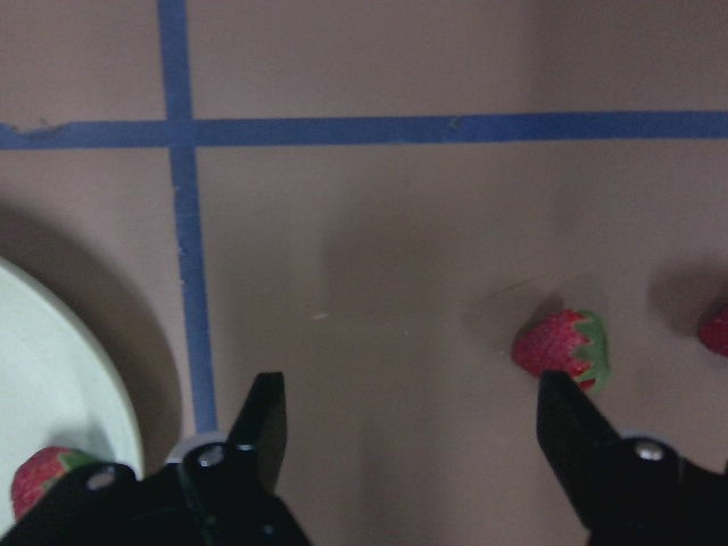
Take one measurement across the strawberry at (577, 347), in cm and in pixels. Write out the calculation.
Physical size ~ 3.0 cm
Edges: (526, 332), (606, 356)
Apparent size = sqrt((606 - 526)**2 + (356 - 332)**2) = 84 px
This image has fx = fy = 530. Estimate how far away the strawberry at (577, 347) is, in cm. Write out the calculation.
Distance = focal length * physical size / apparent size = 530 * 3.0 / 84 = 18.9 cm
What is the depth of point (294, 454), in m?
0.234
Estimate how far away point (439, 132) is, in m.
0.192
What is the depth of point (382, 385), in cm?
22.3
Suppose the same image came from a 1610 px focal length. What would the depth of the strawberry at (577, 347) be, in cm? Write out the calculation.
Distance = focal length * physical size / apparent size = 1610 * 3.0 / 84 = 57.5 cm
